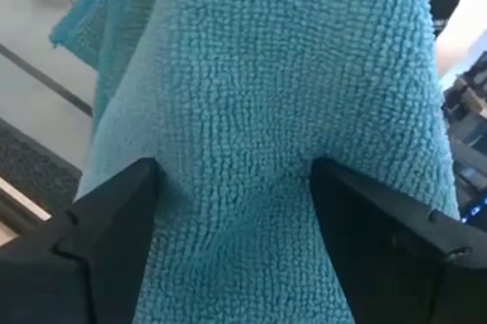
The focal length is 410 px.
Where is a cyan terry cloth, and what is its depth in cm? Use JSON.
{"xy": [249, 25], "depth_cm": 9.4}
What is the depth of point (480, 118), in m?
2.87
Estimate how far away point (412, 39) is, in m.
0.09
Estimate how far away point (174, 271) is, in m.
0.11
